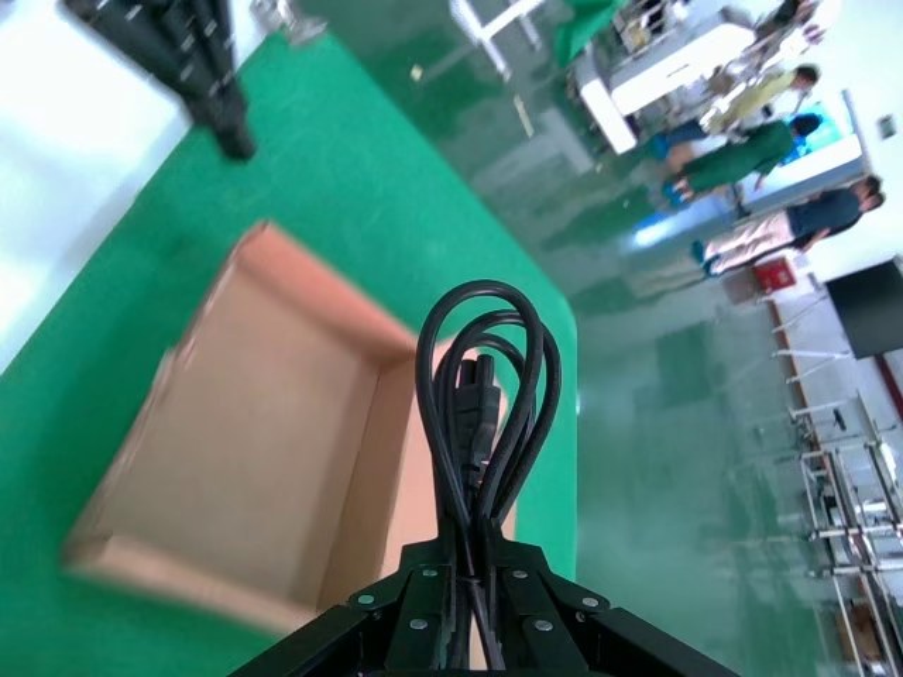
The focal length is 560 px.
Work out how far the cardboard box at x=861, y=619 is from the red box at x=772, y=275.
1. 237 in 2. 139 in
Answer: 2. 139 in
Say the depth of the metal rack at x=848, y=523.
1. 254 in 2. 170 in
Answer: 2. 170 in
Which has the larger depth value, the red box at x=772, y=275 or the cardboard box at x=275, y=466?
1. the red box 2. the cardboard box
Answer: 1. the red box
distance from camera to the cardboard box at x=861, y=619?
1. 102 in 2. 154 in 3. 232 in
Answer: 2. 154 in
